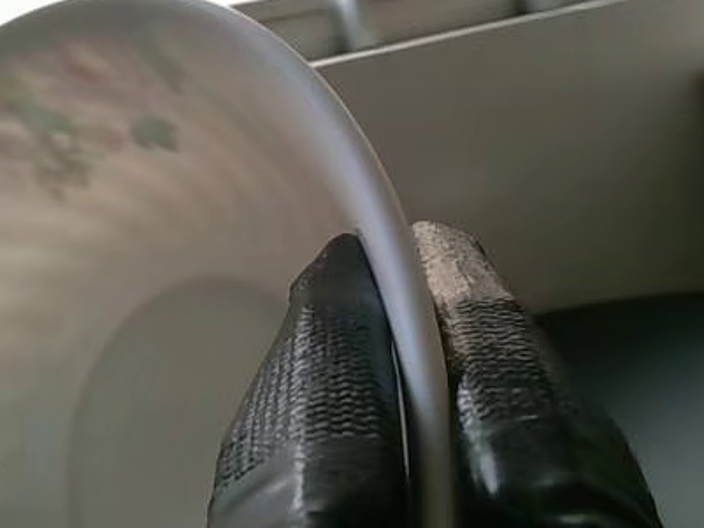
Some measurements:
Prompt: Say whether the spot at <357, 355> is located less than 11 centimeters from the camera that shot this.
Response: yes

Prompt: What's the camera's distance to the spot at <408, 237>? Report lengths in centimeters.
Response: 7.3 centimeters

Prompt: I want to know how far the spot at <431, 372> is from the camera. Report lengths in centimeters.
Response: 6.6 centimeters

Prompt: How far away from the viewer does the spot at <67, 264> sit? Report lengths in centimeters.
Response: 14.4 centimeters

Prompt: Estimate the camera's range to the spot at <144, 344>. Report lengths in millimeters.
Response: 144 millimeters

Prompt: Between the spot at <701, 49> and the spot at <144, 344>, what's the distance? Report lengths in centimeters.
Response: 77.6 centimeters

